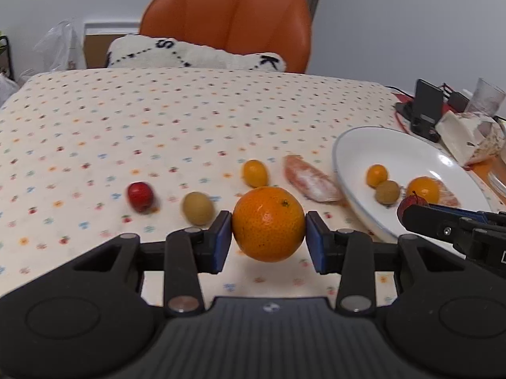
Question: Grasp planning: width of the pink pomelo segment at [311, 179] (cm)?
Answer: Around 2.9 centimeters, I'd say.

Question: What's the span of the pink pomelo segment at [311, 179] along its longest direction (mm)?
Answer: 69 millimeters end to end.

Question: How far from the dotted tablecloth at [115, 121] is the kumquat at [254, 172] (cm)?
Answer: The distance is about 18.0 centimeters.

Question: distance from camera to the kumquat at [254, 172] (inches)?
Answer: Roughly 10.7 inches.

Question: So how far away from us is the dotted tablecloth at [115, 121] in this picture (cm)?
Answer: Estimated at 31.1 centimeters.

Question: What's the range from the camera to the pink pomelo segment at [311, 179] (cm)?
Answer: The camera is 27.8 centimeters from the pink pomelo segment at [311, 179].

